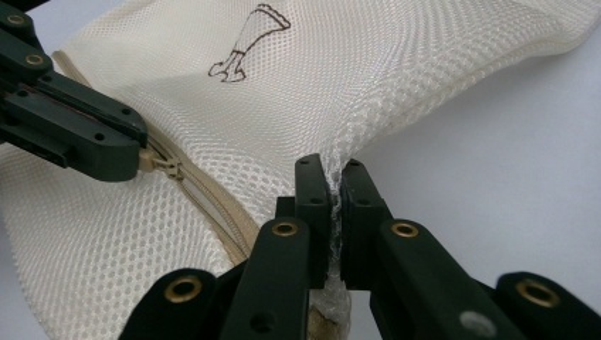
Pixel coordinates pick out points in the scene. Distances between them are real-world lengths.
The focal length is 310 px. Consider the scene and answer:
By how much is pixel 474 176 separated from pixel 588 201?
5.0 centimetres

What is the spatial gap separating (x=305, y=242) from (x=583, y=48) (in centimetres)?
25.2

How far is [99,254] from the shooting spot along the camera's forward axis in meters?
0.119

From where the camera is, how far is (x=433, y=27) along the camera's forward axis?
0.450 feet

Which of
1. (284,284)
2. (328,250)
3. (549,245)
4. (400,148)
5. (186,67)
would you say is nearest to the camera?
(284,284)

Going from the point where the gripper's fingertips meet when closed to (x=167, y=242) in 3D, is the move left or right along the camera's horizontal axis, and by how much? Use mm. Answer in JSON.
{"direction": "left", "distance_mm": 56}

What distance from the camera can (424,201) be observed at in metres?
0.160

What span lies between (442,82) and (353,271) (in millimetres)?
74

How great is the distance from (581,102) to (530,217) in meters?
0.089

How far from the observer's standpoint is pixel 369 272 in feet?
0.255

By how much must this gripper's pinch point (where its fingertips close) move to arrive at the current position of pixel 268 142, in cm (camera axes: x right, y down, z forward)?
(-2.7, -2.2, 6.6)

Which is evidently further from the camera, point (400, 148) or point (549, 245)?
point (400, 148)

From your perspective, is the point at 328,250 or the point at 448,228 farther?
the point at 448,228

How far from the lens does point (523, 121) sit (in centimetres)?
17.8

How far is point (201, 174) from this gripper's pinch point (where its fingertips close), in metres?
0.045

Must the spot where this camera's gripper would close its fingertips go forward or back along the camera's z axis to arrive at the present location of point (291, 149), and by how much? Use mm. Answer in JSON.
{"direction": "forward", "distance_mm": 60}

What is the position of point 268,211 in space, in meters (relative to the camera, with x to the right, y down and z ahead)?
(-0.010, 0.013, 0.097)

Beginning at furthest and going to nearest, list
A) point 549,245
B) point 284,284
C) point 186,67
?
point 186,67 > point 549,245 > point 284,284

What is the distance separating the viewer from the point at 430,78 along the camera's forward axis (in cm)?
10.7

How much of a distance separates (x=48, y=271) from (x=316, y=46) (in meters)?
0.191

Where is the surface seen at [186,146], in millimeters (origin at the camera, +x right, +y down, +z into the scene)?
(-47, -10, 128)

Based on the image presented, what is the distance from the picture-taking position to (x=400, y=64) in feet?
0.390

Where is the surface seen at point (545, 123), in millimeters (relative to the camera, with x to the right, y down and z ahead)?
(140, -26, 175)

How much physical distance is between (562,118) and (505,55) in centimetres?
9.3

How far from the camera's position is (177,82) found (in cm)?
23.6

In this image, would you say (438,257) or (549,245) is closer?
(438,257)

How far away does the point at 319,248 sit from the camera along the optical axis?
7.8cm
